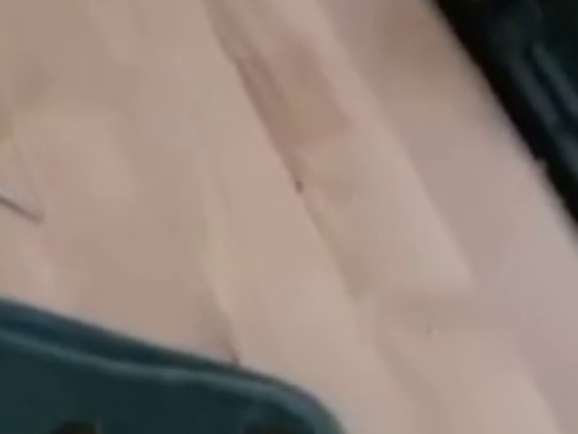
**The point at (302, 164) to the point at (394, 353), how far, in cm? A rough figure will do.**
I get 8 cm.

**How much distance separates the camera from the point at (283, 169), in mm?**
Close to 362 mm.

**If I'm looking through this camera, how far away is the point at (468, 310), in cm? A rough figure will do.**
Close to 35 cm.

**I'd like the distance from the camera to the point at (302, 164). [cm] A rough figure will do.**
Depth: 36 cm.

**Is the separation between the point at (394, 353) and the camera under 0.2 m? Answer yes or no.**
No

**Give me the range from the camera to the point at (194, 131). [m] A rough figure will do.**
Looks like 0.36 m.

